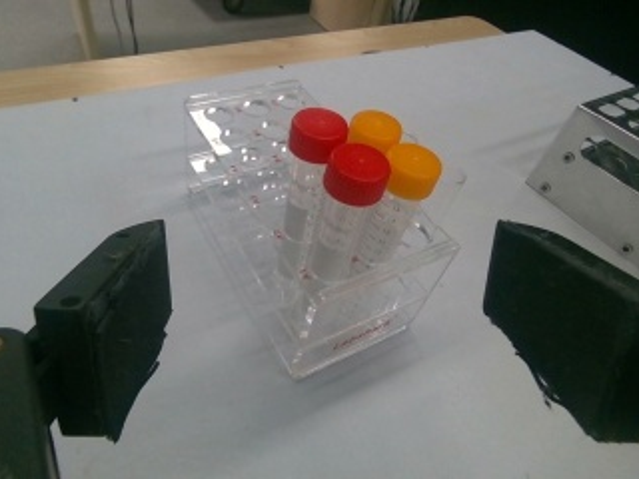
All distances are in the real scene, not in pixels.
The vector from the spot at pixel 320,52 to the spot at pixel 338,82 has a length of 4.3 inches.
In this image, the spot at pixel 70,90 is behind the spot at pixel 538,420 by roughly 6.2 inches.
The range from the camera to the spot at pixel 338,82 is 17.2 inches.
The distance between the lens and the spot at pixel 54,218 is 10.3 inches.
